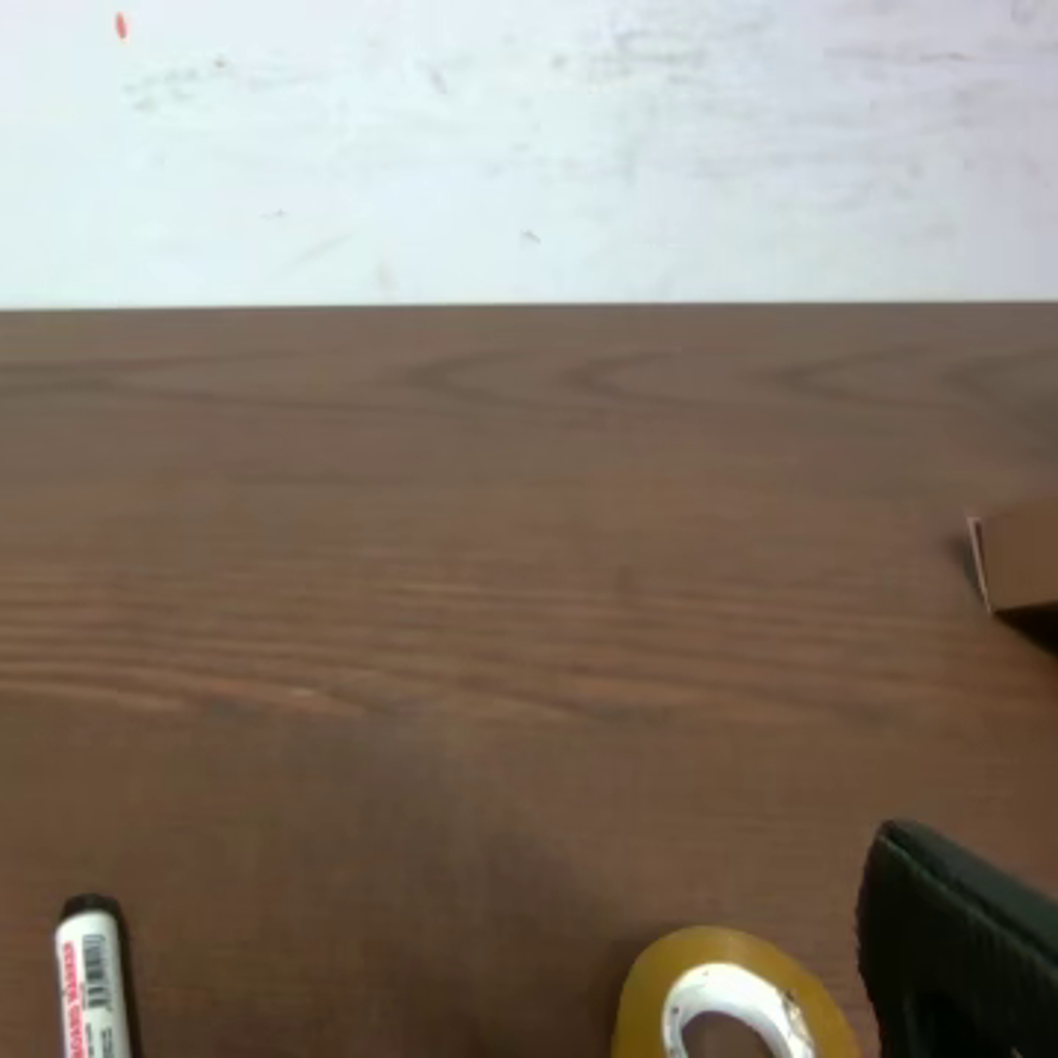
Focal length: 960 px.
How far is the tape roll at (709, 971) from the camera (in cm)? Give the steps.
Actual size ≈ 4.7 cm
Edges: (624, 991), (827, 991)
Size in pixels = 827 − 624 = 203 px
Depth = focal length × actual size ÷ size in pixels = 960 × 4.7 ÷ 203 = 22.2 cm
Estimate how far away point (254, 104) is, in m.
0.541
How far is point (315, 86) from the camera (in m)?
0.532
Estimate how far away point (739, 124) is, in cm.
52.7
